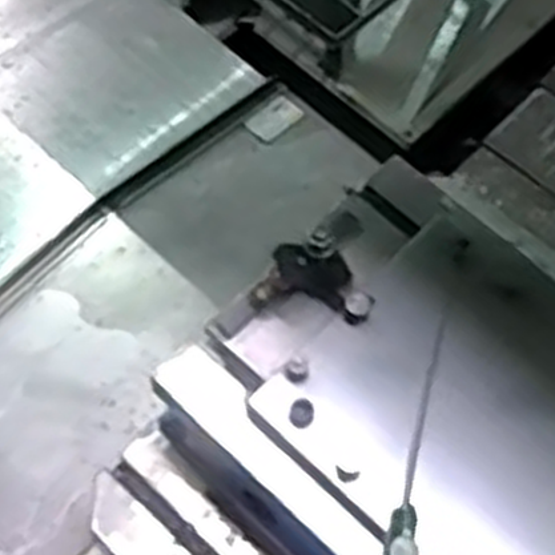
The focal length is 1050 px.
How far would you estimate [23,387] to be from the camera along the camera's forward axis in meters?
1.335

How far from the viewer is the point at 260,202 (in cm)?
144.2

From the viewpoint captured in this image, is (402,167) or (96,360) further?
(96,360)

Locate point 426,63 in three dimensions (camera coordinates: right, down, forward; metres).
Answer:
(0.277, -0.399, 1.925)

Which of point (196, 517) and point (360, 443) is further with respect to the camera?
point (196, 517)

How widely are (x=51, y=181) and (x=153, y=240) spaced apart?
0.164 meters

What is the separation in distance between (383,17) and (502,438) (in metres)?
1.135

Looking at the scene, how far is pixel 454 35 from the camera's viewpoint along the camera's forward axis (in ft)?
6.296

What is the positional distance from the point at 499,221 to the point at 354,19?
60.4 cm

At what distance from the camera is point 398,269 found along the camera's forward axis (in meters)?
1.068

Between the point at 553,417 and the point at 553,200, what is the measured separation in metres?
0.813

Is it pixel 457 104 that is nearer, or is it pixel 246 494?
pixel 246 494

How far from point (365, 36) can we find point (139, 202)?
2.457 feet

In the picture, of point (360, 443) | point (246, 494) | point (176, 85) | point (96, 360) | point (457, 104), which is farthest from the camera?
point (457, 104)

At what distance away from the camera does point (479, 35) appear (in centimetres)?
190.3

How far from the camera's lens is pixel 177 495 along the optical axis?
113.0cm

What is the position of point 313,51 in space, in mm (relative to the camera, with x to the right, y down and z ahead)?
(68, -433, 1987)

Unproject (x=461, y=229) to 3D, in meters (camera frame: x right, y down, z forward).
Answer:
(0.191, -0.050, 1.086)

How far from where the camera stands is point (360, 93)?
1997mm

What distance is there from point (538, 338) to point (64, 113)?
0.782m

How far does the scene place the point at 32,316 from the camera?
1.369m

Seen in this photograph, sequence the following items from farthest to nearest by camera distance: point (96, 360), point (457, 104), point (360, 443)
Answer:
point (457, 104) → point (96, 360) → point (360, 443)

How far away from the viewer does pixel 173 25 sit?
62.03 inches
